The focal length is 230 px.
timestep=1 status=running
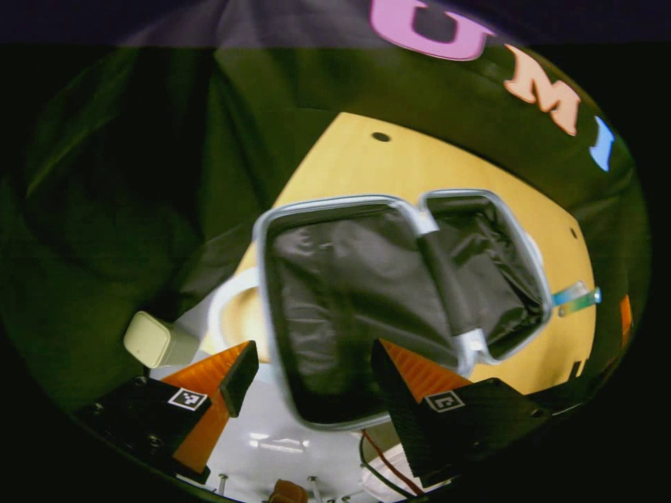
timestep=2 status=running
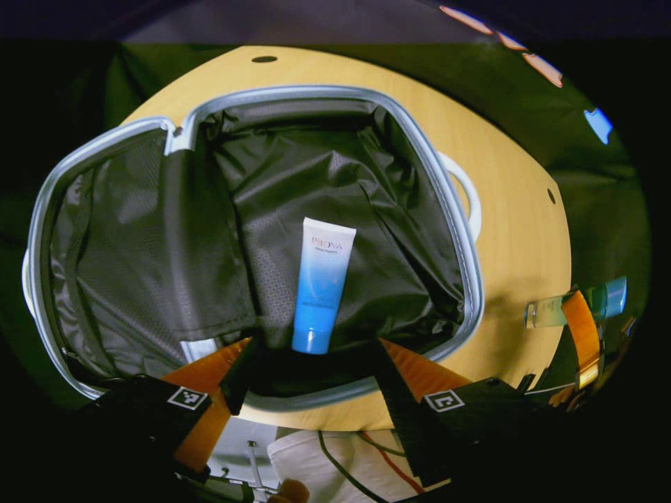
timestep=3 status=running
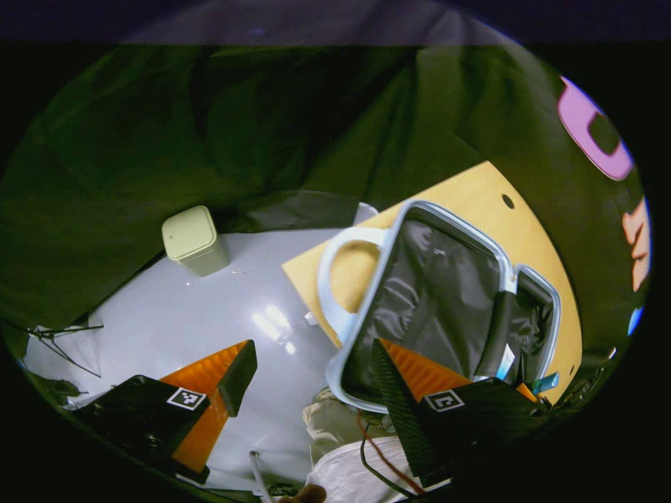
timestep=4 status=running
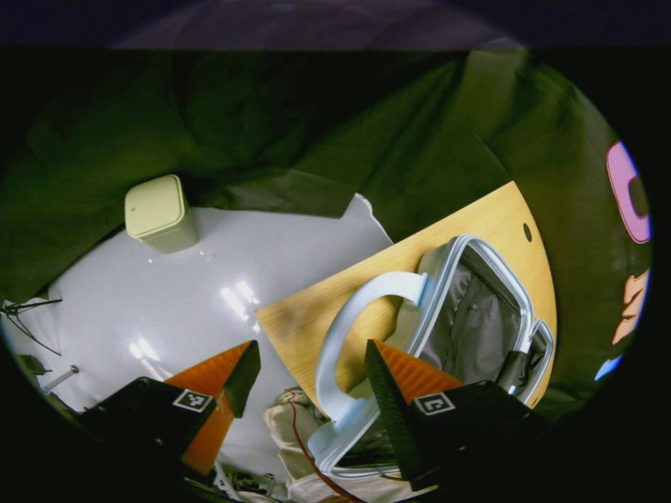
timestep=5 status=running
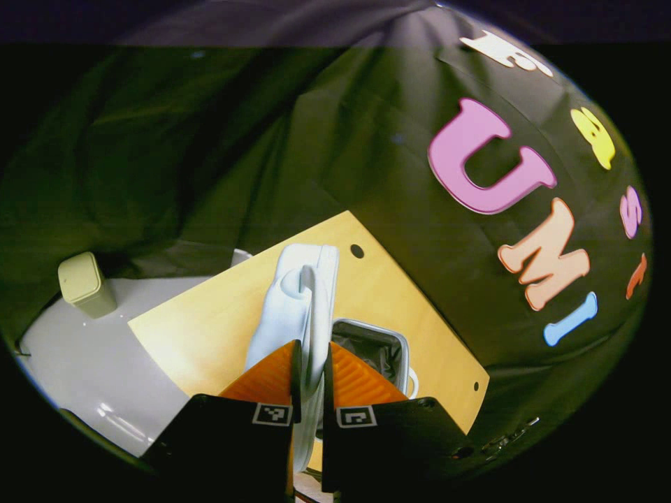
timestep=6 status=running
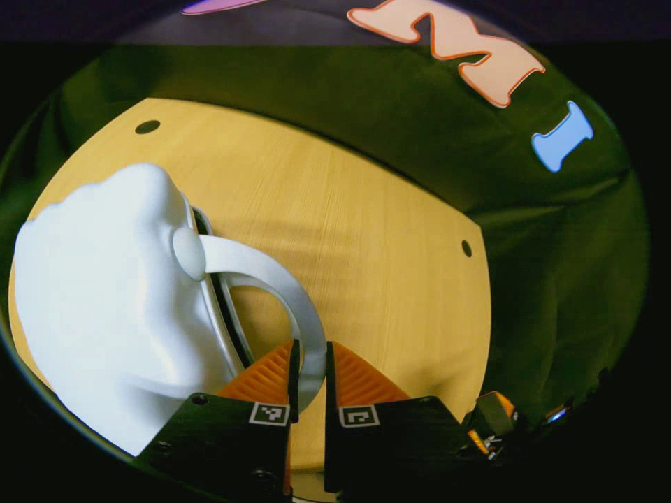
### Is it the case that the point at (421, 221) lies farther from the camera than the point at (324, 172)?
Yes.

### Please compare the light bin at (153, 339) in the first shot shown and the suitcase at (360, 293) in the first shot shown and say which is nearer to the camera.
The suitcase.

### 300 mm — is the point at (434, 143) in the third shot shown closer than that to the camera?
No.

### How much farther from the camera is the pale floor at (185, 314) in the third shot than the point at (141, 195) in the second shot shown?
657 mm.

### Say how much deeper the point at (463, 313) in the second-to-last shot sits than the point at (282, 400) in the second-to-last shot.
596 mm.

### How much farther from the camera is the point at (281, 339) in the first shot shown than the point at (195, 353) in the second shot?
102 mm.

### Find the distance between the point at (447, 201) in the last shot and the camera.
553 mm.

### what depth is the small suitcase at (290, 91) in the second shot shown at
171 mm.

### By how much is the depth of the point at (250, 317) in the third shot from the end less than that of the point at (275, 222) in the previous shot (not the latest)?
207 mm.

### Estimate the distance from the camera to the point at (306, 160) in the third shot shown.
732 mm.

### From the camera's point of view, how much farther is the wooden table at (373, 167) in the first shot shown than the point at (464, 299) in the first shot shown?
210 mm.

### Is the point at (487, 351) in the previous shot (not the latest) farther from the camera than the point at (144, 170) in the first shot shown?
Yes.

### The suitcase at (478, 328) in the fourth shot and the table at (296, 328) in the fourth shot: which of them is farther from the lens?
The suitcase.

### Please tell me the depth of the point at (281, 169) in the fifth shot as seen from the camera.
805 mm.

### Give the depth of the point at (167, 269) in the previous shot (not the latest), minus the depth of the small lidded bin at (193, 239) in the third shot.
201 mm.

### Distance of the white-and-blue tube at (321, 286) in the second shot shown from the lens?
188 mm.

